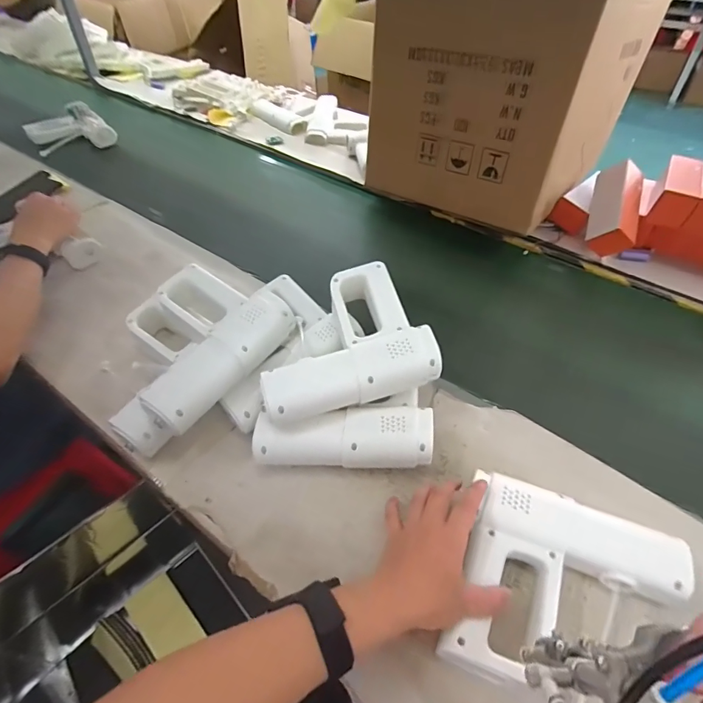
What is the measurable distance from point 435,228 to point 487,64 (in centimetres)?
31.4

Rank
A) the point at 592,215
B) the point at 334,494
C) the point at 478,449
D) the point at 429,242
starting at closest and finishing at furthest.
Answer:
the point at 334,494, the point at 478,449, the point at 592,215, the point at 429,242

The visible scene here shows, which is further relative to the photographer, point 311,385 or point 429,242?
point 429,242

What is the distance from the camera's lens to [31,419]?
27.84 inches

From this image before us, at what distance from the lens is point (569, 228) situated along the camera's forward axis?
0.86m

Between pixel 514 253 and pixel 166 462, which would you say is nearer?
pixel 166 462

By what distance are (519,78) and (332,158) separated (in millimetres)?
584

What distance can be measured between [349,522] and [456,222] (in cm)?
69.7

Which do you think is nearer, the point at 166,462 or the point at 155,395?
the point at 155,395

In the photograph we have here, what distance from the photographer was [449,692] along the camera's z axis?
37.9 centimetres

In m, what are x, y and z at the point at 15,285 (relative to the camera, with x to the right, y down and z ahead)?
(-0.495, -0.097, 0.618)

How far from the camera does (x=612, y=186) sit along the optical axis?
2.569 feet

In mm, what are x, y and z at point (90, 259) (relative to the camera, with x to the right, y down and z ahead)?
(-488, -172, 785)

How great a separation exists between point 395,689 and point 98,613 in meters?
0.92

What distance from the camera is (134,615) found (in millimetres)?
970

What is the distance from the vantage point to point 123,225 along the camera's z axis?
2.706 ft

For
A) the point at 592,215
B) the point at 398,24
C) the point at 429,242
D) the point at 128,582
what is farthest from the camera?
the point at 128,582

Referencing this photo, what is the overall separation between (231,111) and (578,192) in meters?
1.02

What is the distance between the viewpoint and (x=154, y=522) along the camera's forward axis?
94.3cm

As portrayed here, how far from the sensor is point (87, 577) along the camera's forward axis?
0.90 m

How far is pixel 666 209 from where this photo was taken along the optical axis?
2.498ft

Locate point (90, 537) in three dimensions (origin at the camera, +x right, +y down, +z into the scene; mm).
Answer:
(-509, 363, 818)

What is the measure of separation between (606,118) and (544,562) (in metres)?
0.89
